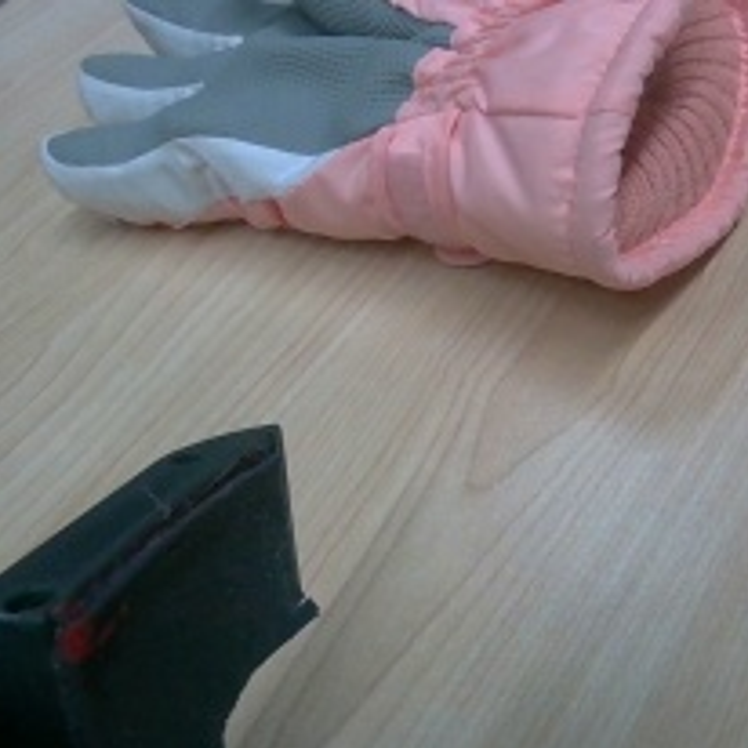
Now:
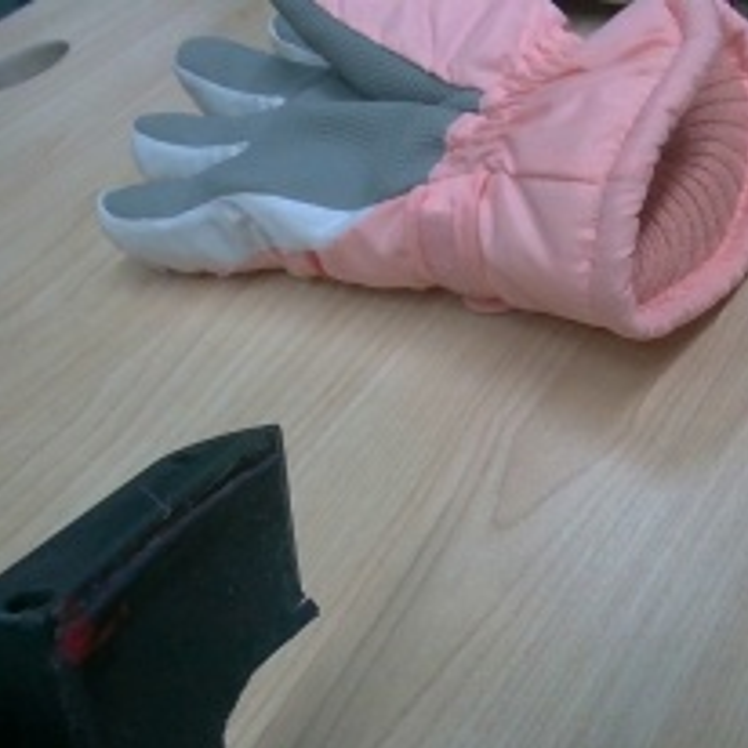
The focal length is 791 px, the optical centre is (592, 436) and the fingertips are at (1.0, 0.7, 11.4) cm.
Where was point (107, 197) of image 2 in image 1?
[51, 142]
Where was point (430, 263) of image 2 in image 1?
[398, 210]
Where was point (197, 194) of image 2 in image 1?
[149, 138]
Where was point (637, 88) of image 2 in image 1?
[620, 16]
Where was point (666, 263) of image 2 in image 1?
[650, 209]
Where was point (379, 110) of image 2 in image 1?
[343, 46]
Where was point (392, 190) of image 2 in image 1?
[357, 131]
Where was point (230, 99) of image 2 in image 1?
[185, 39]
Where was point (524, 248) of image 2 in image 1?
[499, 192]
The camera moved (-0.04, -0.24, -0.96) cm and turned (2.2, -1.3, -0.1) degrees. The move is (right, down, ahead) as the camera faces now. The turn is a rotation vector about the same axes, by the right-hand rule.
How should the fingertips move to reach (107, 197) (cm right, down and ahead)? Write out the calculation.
In image 1: (51, 142)
Lens distortion: small
Without the rotation = (51, 142) rotated by (-2.2, 1.3, 0.1) degrees = (84, 179)
Parallax in x = 84 - 107 = -23 px
Pixels from centre = 84 - 592 = -508 px
Depth = (focal length * move right - pixels from centre * move ahead) / parallax = (791 * (-0.04) - (-508) * (-0.96)) / (-23) = (-31.64 - 487.68) / (-23) = -519.32 / (-23) = 22.6 cm
Right of the camera ≈ -14.0 cm
Down from the camera ≈ -6.9 cm
From the fingertips = (right, down, depth) - fingertips = (-14.0, -6.9, 22.6) - (1.0, 0.7, 11.4) = (-15.0, -7.6, 11.2) cm
Would the fingertips close on that exact spot? no
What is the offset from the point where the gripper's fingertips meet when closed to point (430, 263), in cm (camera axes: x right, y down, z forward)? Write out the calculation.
In image 1: (398, 210)
Lens distortion: small
Without the rotation = (398, 210) rotated by (-2.2, 1.3, 0.1) degrees = (419, 243)
Parallax in y = 243 - 263 = -20 px
Pixels from centre = 243 - 436 = -193 px
Depth = (focal length * move down - pixels from centre * move ahead) / parallax = (791 * (-0.24) - (-193) * (-0.96)) / (-20) = (-189.84 - 185.28) / (-20) = -375.12 / (-20) = 18.8 cm
Right of the camera = (x - centre x) * depth / focal length = (430 - 592) * 18.8 / 791 = -3.9 cm
Down from the camera = (y - centre y) * depth / focal length = (263 - 436) * 18.8 / 791 = -4.1 cm
From the fingertips = (right, down, depth) - fingertips = (-3.9, -4.1, 18.8) - (1.0, 0.7, 11.4) = (-4.9, -4.8, 7.4) cm
Would the fingertips close on that exact spot? no
